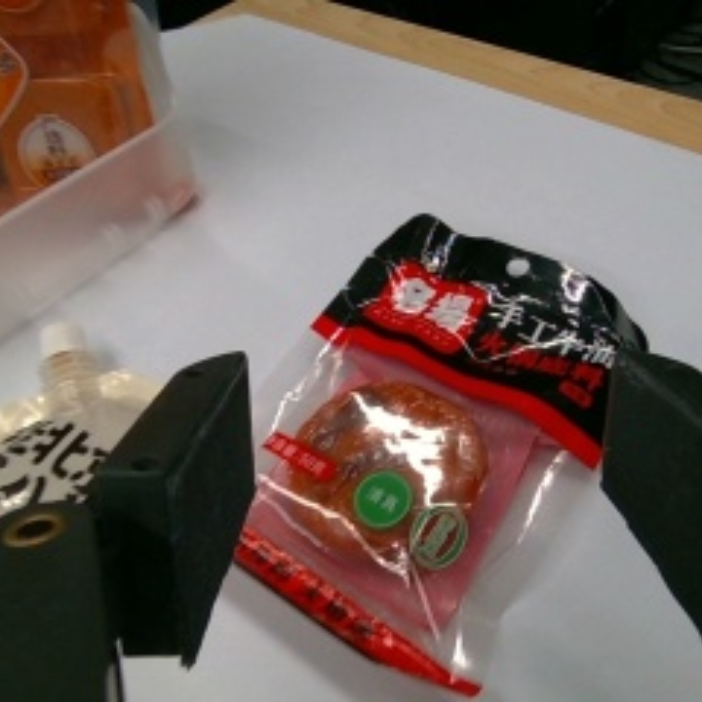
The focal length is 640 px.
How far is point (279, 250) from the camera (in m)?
0.30
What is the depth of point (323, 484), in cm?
19.1
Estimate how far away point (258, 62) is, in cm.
44.1
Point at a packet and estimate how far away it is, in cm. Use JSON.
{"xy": [434, 402], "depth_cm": 20.5}
